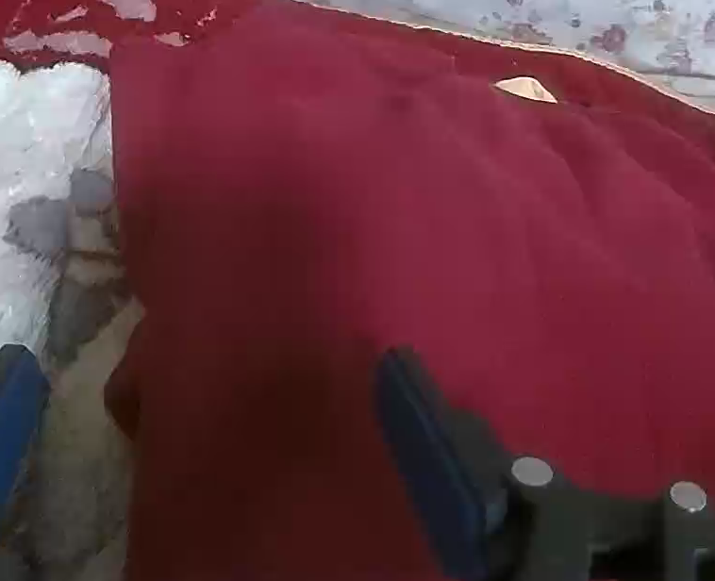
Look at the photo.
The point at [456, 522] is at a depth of 8 centimetres.
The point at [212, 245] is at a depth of 15 centimetres.
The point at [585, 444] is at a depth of 15 centimetres.
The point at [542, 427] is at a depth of 15 centimetres.
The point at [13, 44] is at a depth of 21 centimetres.
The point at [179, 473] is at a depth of 12 centimetres.
